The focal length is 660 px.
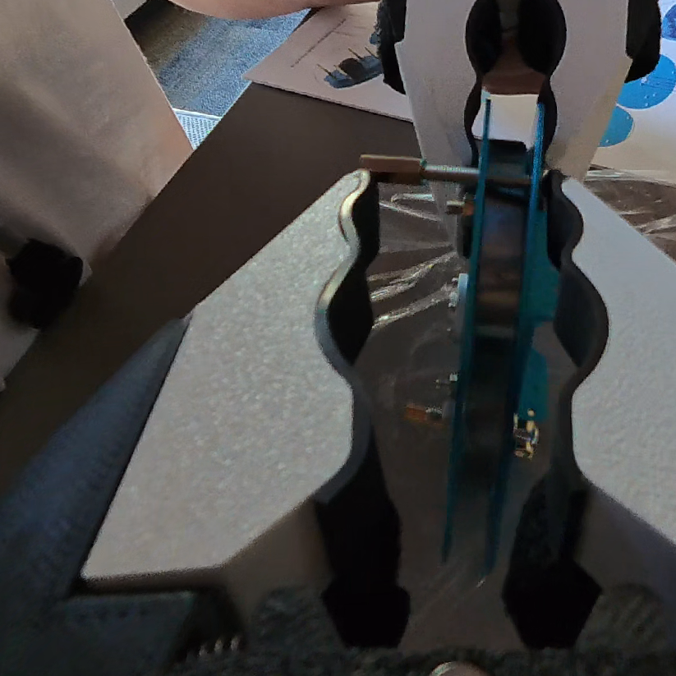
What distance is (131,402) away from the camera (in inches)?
3.49

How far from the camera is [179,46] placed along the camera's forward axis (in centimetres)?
190.9

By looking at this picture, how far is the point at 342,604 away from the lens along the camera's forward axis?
0.207 metres

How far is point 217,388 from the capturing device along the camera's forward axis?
0.088 meters

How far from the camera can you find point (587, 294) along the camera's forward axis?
0.093m

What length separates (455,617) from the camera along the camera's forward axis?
0.646ft

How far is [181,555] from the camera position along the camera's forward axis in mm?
72

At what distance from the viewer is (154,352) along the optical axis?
0.096 meters
